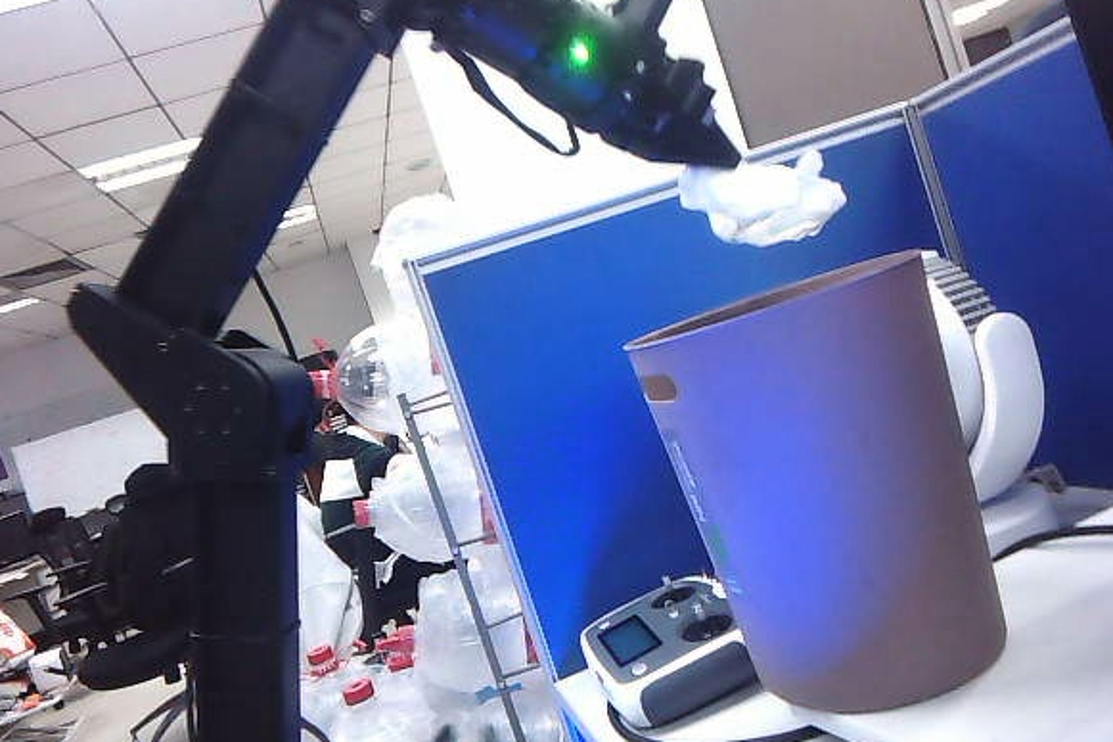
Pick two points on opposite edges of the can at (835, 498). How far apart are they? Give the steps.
True span ≈ 16.6 cm
Opposite edges: (706, 540), (967, 457)
Span in the image = √((967 − 706)² + (540 − 457)²) = 274 px
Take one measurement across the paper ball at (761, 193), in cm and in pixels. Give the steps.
True span ≈ 5.0 cm
Opposite edges: (757, 164), (769, 243)
Span in the image = √((769 − 757)² + (243 − 164)²) = 80 px
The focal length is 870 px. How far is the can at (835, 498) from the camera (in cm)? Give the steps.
Depth = focal length × true span ÷ span in the image = 870 × 16.6 ÷ 274 = 52.7 cm
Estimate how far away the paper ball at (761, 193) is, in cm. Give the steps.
Depth = focal length × true span ÷ span in the image = 870 × 5.0 ÷ 80 = 54.4 cm
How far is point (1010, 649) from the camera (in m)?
0.552
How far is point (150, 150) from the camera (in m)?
4.470
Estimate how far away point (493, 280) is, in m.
0.871
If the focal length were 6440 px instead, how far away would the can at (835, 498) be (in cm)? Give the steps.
Depth = focal length × true span ÷ span in the image = 6440 × 16.6 ÷ 274 = 390.2 cm
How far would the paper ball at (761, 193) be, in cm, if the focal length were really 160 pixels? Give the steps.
Depth = focal length × true span ÷ span in the image = 160 × 5.0 ÷ 80 = 10.0 cm
